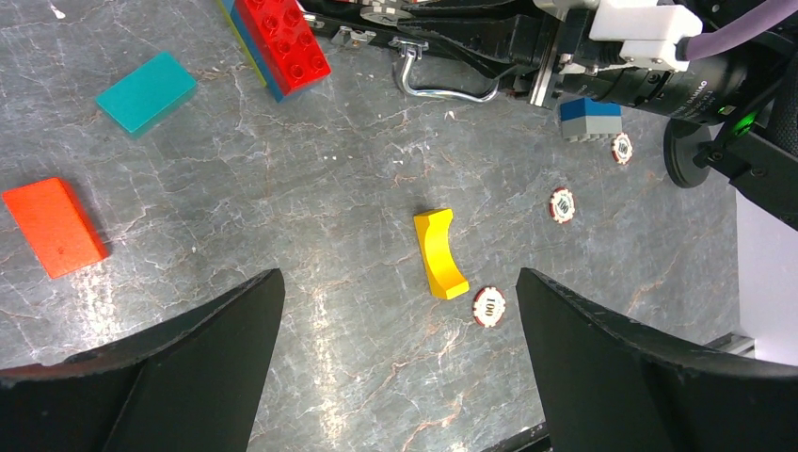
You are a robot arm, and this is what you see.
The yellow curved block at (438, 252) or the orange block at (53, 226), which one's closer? Out of the orange block at (53, 226) and the yellow curved block at (438, 252), closest to the camera is the orange block.
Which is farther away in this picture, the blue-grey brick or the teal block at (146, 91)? Between the blue-grey brick and the teal block at (146, 91), the more distant from the lens is the blue-grey brick.
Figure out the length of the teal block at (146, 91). Lengthwise, the teal block at (146, 91) comes in at around 0.051 m.
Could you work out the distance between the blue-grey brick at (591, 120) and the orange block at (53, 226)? The vector from the blue-grey brick to the orange block at (53, 226) has a length of 0.460 m.
